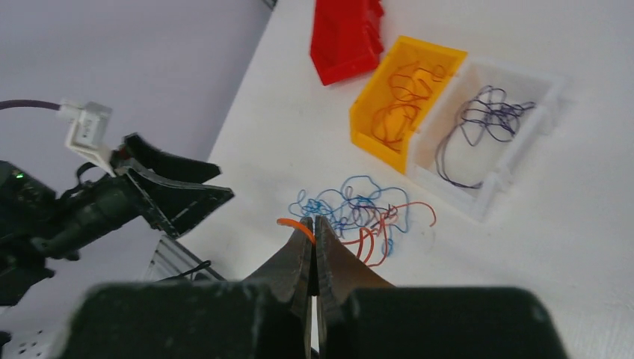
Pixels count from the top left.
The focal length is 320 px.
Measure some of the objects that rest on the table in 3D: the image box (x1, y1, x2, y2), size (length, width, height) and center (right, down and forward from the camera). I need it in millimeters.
white plastic bin: [406, 56, 564, 221], [177, 124, 82], [213, -50, 418] mm

